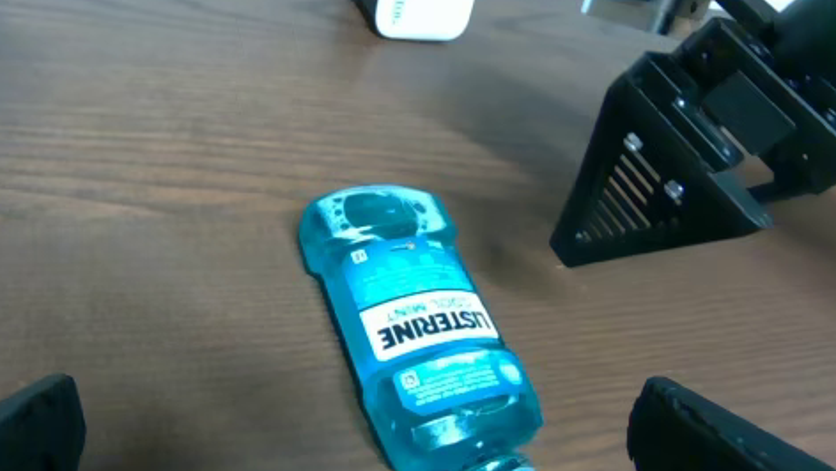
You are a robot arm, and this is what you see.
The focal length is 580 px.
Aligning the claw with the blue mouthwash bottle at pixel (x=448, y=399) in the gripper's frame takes 0.036 m right and 0.084 m down.
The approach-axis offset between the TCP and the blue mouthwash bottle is 0.088 m.
